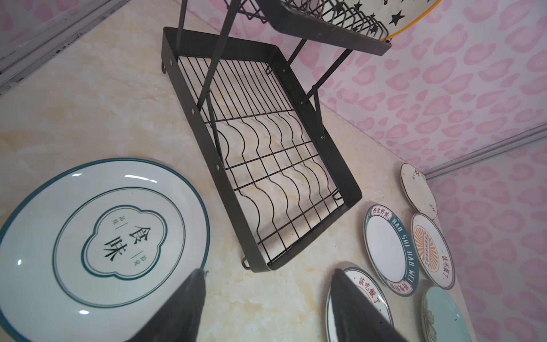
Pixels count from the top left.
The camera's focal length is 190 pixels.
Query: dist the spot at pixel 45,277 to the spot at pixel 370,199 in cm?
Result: 63.4 cm
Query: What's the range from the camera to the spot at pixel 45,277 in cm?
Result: 19.3 cm
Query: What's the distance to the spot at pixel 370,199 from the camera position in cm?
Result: 54.9 cm
